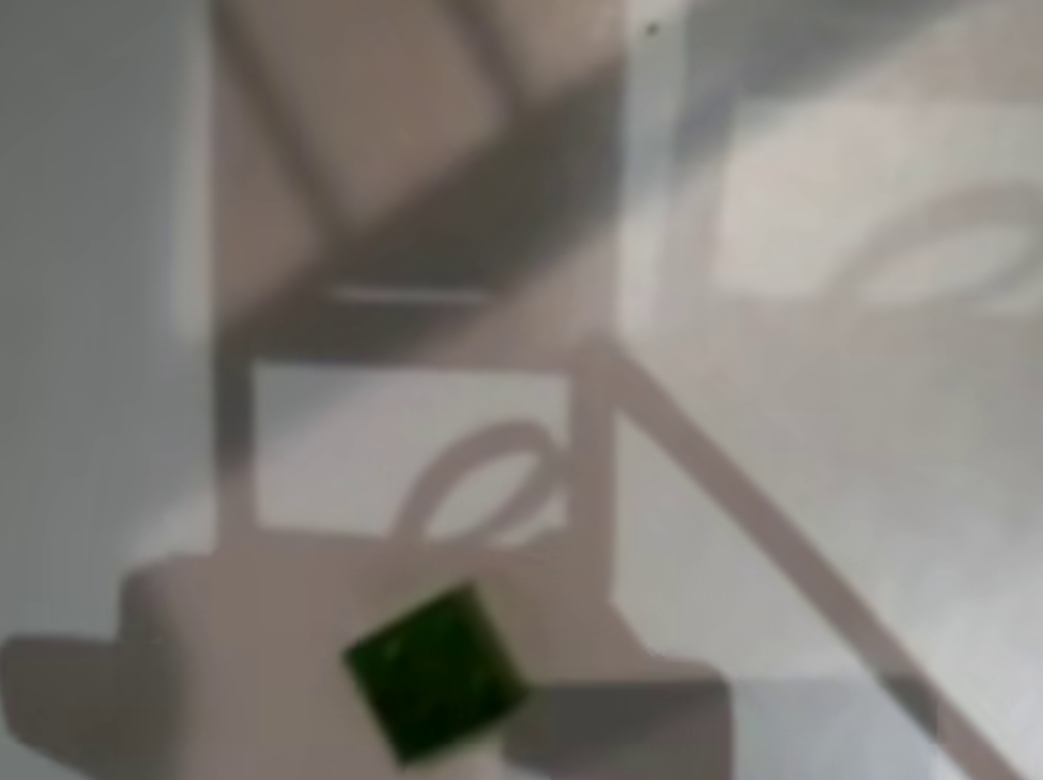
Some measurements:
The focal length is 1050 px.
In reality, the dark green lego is 20mm wide.
